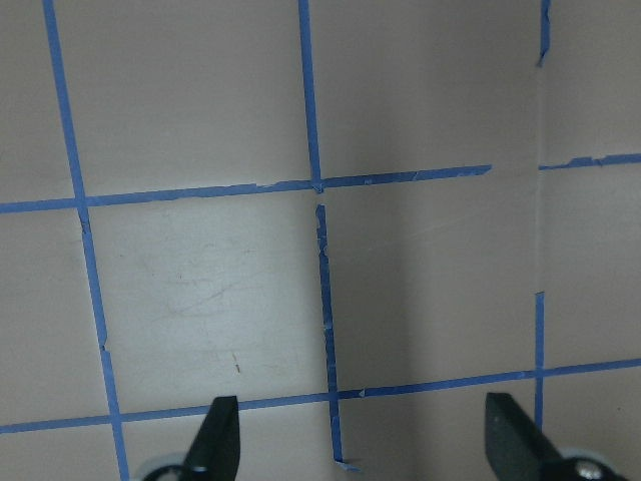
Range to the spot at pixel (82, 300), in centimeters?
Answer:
The depth is 48.6 cm.
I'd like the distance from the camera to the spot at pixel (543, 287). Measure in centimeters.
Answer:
The camera is 52.3 cm from the spot at pixel (543, 287).
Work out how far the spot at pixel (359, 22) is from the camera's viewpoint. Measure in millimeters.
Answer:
Depth: 458 mm.
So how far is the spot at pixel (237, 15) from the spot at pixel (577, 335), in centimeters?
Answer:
Around 50.7 cm.
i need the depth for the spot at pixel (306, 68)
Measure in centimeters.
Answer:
Depth: 46.2 cm.
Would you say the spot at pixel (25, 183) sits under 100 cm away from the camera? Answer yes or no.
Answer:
Yes.
